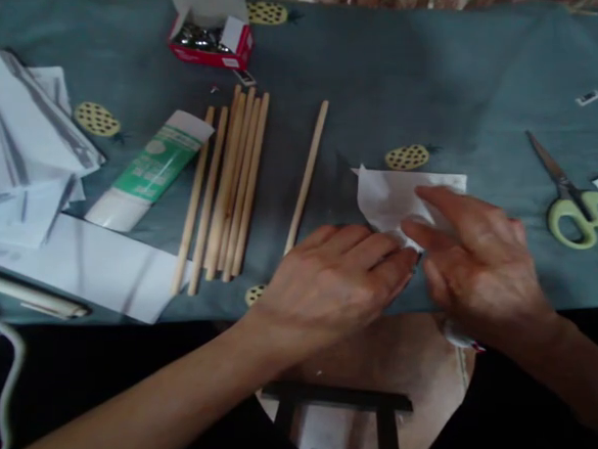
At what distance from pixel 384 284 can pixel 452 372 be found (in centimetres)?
63.7

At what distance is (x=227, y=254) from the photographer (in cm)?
24.9

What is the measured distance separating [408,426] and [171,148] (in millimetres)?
791

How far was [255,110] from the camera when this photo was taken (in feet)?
0.875

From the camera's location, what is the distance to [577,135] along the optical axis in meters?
0.259

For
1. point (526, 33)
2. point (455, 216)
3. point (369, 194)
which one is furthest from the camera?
point (526, 33)

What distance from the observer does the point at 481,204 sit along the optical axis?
0.663 ft

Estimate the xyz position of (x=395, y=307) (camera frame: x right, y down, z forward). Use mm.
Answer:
(73, 83, 239)

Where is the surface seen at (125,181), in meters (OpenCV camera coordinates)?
(-0.117, -0.039, 0.239)

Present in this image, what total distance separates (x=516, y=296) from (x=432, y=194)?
0.329 feet

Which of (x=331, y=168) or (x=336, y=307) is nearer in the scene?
(x=336, y=307)

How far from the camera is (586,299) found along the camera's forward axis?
236 mm

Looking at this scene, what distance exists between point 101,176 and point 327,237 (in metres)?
0.184

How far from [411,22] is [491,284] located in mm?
291

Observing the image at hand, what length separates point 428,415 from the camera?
2.065 feet

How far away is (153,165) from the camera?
0.237 m

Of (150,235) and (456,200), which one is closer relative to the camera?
(456,200)

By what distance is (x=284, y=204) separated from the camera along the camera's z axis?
0.257 metres

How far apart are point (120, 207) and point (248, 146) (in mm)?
108

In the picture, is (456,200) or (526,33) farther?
(526,33)

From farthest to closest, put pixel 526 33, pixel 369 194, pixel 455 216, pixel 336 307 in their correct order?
pixel 526 33
pixel 369 194
pixel 455 216
pixel 336 307

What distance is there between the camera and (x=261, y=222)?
10.11 inches

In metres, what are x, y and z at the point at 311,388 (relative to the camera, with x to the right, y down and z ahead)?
(0.028, 0.436, 0.656)
